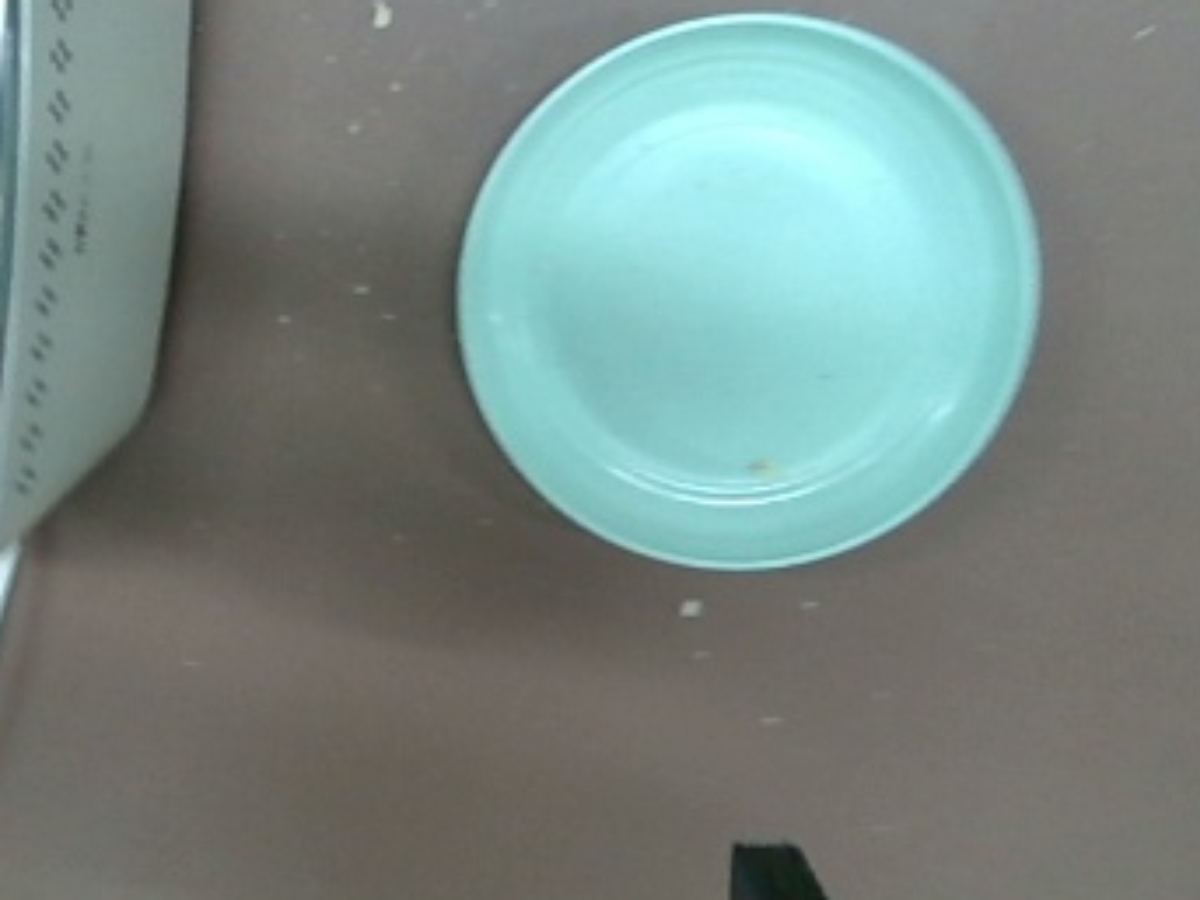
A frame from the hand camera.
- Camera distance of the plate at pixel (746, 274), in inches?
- 19.3 in.
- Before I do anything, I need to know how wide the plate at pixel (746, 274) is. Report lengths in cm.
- 20.1 cm.
